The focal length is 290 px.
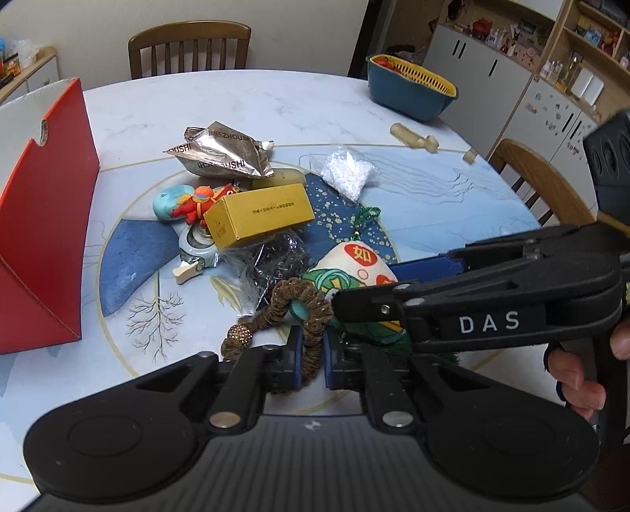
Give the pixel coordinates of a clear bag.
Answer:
[349, 171]

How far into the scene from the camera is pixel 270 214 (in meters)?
0.195

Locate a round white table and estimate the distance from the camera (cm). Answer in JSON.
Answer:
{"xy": [244, 102], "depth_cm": 37.9}

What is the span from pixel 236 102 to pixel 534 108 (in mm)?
1939

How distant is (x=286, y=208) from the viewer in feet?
0.671

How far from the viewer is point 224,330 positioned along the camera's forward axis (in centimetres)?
18.2

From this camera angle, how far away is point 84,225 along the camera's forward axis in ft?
0.648

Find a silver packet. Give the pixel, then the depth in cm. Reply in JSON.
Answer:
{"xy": [223, 156], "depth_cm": 22.7}

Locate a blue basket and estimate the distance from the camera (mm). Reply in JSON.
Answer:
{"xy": [410, 89], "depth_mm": 402}

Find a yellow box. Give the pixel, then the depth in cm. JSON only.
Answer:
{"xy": [258, 217], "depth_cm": 18.8}

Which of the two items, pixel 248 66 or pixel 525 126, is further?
pixel 525 126

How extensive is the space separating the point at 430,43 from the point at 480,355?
105.48 inches

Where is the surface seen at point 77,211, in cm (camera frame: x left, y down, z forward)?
(19.2, -4.2, 18.3)

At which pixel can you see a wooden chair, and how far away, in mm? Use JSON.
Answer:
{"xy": [190, 31], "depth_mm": 745}

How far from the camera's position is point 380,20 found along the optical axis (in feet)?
7.147

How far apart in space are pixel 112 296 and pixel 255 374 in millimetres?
156

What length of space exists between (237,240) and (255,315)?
0.048 meters

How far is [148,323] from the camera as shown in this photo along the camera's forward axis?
0.562ft

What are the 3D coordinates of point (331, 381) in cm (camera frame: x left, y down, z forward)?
(-0.7, 4.3, 10.1)

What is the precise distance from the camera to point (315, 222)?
256 mm

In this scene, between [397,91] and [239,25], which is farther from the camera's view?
[239,25]

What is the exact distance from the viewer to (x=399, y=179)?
0.328 meters

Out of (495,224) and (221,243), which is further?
(495,224)
